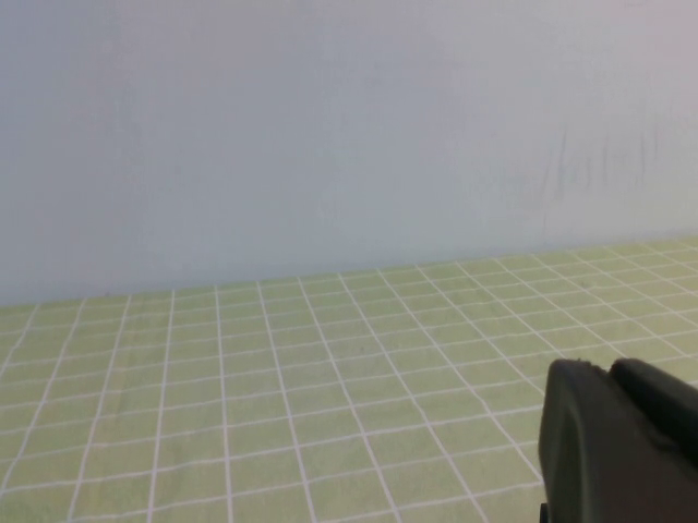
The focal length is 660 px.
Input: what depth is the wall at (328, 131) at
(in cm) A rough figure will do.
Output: 73 cm
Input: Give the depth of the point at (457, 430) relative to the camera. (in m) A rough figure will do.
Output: 0.46 m
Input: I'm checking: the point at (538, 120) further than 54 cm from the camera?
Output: yes
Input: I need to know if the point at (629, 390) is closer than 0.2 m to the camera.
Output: yes
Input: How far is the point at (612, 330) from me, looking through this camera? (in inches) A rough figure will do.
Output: 23 in
